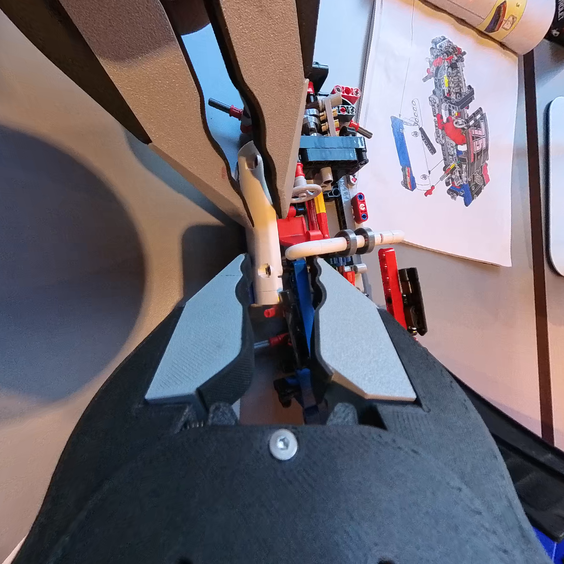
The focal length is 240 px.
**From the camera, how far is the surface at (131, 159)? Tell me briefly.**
The camera sees the surface at (131, 159) at a depth of 161 mm.

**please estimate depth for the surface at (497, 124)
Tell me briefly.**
Relative to the camera, the surface at (497, 124) sits at a depth of 260 mm.

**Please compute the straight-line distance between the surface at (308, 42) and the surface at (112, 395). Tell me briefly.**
The straight-line distance between the surface at (308, 42) and the surface at (112, 395) is 129 mm.

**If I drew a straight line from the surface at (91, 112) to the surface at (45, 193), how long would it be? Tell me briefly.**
The straight-line distance between the surface at (91, 112) and the surface at (45, 193) is 61 mm.

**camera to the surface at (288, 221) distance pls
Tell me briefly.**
The range from the camera to the surface at (288, 221) is 154 mm.

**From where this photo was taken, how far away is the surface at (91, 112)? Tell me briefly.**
The camera is separated from the surface at (91, 112) by 156 mm.

